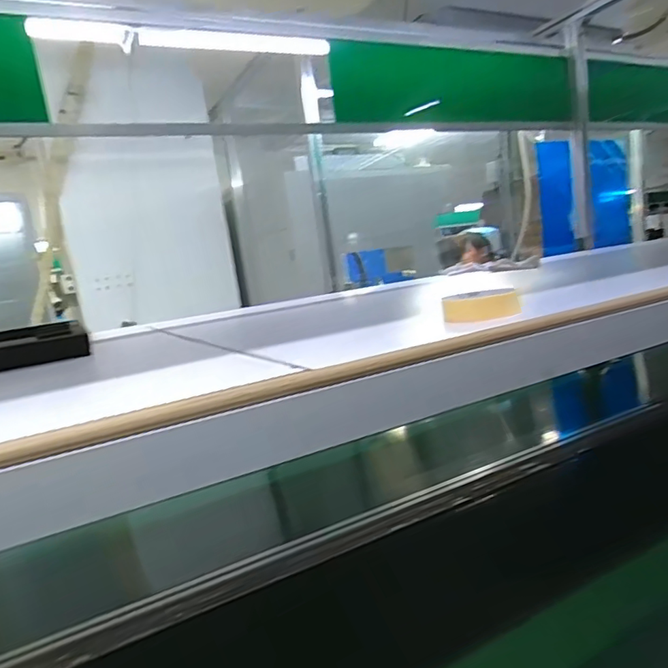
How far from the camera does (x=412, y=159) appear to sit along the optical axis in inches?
109.37

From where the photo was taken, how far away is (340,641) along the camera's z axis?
2.452 feet

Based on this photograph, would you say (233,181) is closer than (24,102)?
No

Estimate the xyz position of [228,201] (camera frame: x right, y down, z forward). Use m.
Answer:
(-0.522, -0.652, 2.711)

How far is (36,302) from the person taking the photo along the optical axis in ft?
8.472

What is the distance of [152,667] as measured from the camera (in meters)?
0.755

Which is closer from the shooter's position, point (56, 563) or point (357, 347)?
point (357, 347)

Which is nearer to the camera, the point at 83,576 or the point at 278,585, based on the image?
the point at 278,585

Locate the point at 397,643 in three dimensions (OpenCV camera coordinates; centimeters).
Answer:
(8.8, 42.8, 71.9)

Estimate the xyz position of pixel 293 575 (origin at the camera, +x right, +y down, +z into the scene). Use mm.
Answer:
(-59, 358, 782)

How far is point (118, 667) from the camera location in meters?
0.744

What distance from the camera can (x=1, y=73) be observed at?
1.211 metres

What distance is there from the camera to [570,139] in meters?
1.877

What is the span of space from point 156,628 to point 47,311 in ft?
7.233

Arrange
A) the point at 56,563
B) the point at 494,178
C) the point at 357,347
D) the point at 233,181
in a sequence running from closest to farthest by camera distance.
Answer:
1. the point at 357,347
2. the point at 56,563
3. the point at 494,178
4. the point at 233,181

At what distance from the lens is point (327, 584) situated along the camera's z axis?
0.761 metres

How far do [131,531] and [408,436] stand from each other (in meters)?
1.449

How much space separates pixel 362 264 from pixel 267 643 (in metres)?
2.203

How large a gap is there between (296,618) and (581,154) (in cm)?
171.4

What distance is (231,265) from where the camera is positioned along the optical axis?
2907mm

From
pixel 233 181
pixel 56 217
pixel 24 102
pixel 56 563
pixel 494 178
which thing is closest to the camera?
pixel 24 102

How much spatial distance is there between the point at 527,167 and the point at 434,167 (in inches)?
23.64

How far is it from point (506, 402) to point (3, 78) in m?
2.075
